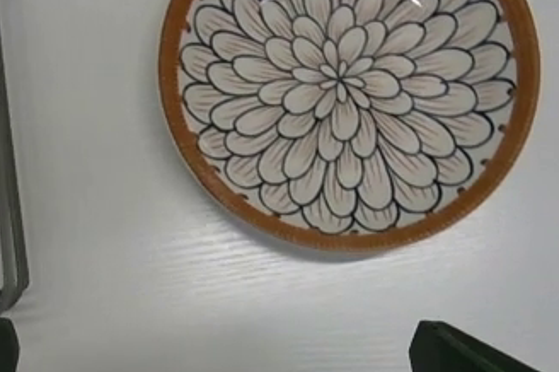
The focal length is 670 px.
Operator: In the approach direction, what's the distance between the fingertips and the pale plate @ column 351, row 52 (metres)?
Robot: 0.254 metres ahead.
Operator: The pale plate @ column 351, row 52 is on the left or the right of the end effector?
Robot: Confirmed: right.
